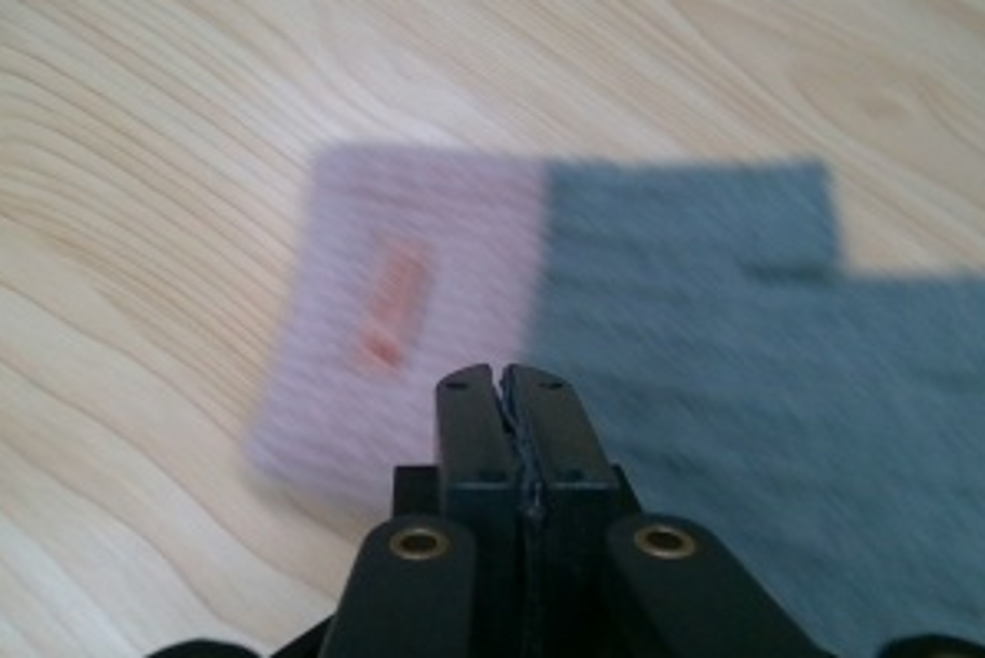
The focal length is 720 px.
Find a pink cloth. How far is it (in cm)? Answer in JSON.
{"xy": [421, 243], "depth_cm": 17.3}
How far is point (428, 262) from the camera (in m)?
0.171
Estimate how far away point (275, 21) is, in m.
0.196
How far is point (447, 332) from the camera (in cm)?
16.5
